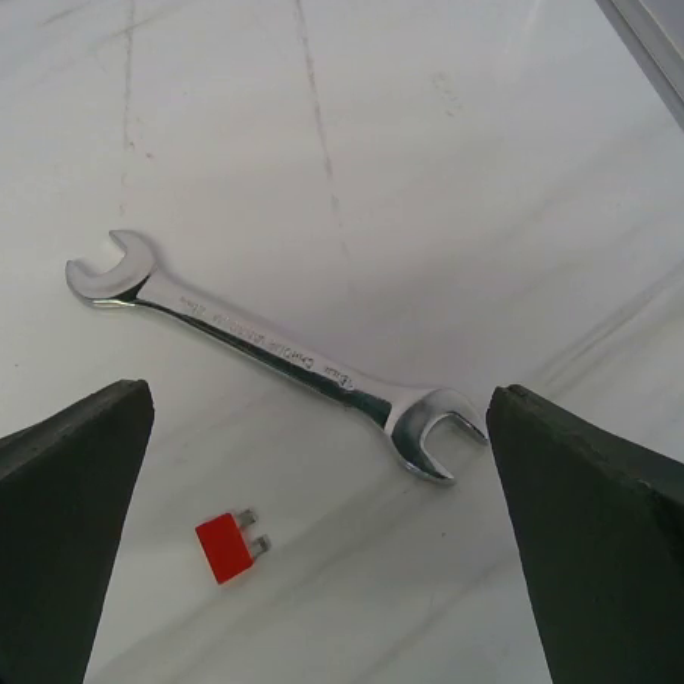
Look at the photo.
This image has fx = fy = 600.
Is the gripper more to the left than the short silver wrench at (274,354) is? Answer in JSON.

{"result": false}

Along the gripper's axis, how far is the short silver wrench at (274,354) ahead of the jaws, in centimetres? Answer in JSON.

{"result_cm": 5.1}

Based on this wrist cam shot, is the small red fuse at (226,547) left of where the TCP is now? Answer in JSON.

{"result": true}

